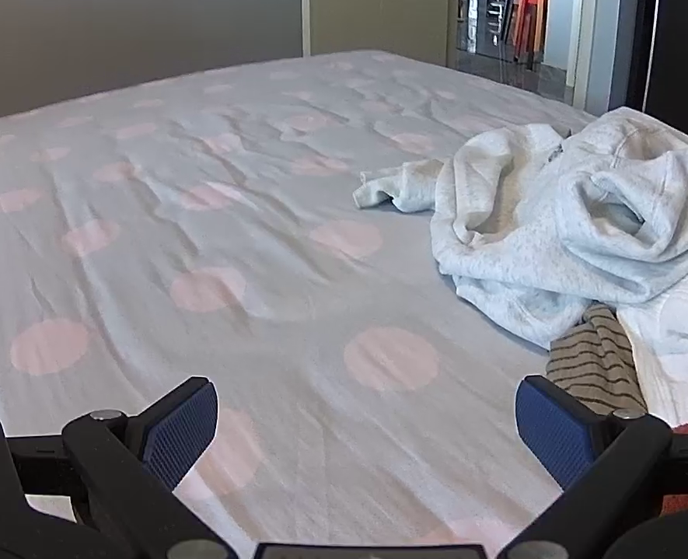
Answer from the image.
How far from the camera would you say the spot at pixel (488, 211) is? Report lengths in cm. 56.3cm.
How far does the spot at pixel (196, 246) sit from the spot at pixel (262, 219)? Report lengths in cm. 8.2cm.
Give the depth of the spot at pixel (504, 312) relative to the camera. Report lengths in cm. 44.4cm.
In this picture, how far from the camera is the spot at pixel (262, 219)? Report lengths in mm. 612mm.
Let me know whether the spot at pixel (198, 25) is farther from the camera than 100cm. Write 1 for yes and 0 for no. 1
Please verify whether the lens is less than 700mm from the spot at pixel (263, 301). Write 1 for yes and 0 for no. 1
